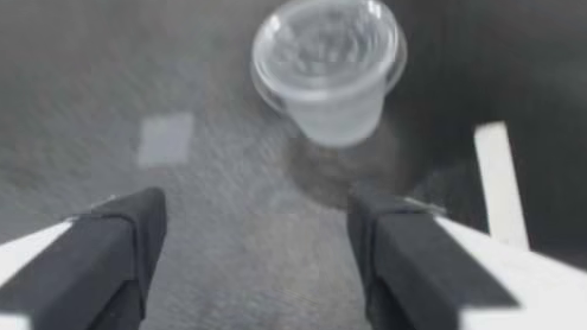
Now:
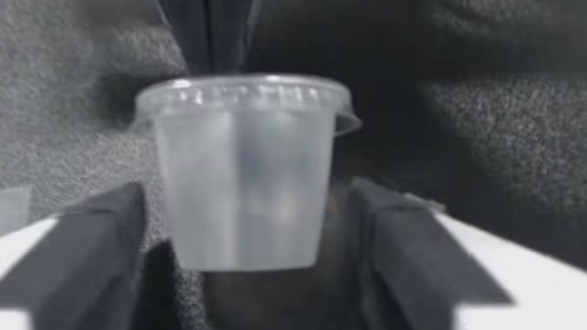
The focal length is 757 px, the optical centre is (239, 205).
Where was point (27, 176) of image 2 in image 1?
[190, 106]
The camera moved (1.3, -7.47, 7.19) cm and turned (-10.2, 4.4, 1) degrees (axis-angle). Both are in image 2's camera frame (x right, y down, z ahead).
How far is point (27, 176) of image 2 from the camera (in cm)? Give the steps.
Match in image 1: (190, 106)
Lens distortion: small
Without the rotation = (190, 106) rotated by (10.2, -4.4, -1) degrees = (125, -36)
Disparity in y = -36 − 176 = -212 px
Pixels from centre = -36 − 205 = -241 px
Depth = (focal length × move down − pixels from centre × move ahead) / disparity = (757 × (-7.47) − (-241) × 7.19) / (-212) = (-5654.79 − (-1732.79)) / (-212) = -3922 / (-212) = 18.5 cm
